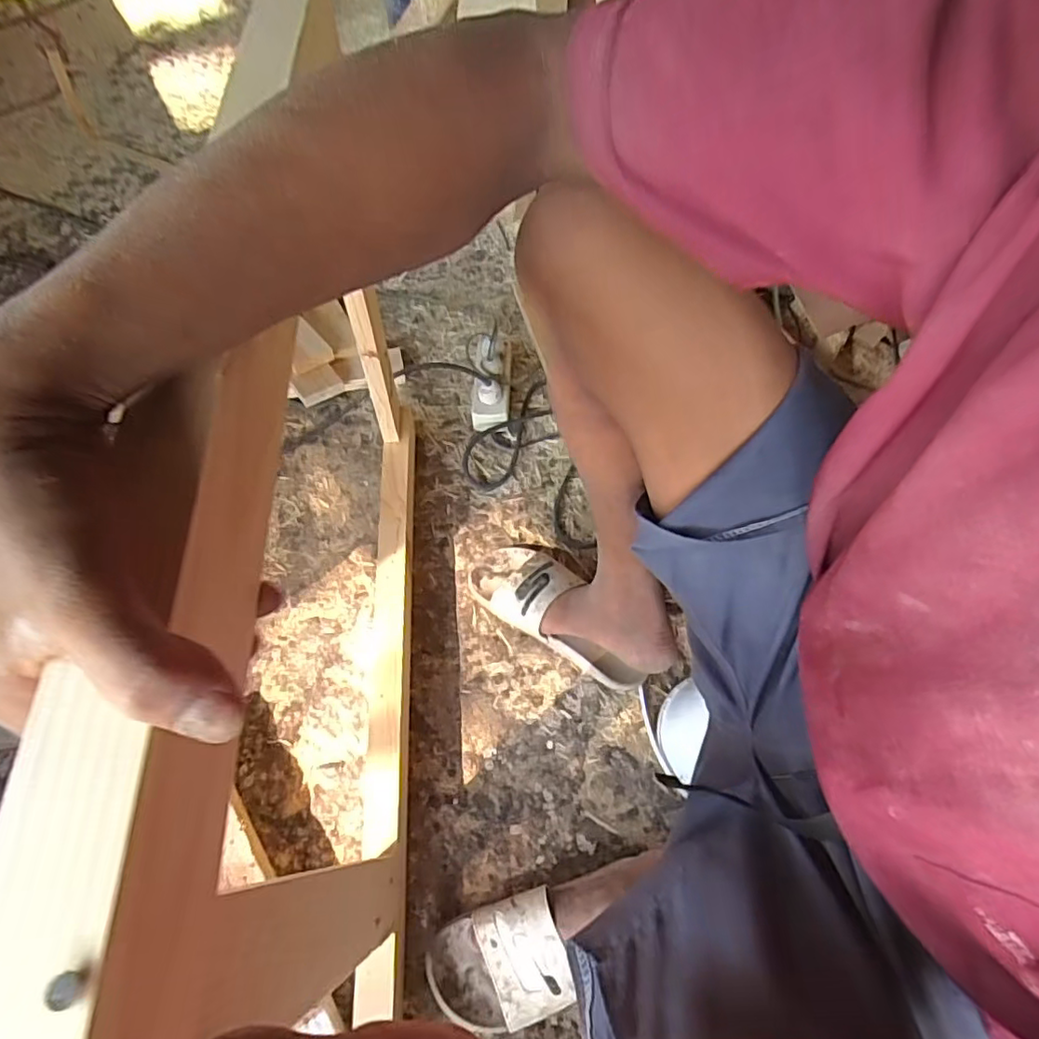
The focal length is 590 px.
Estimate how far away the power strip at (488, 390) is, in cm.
91.0
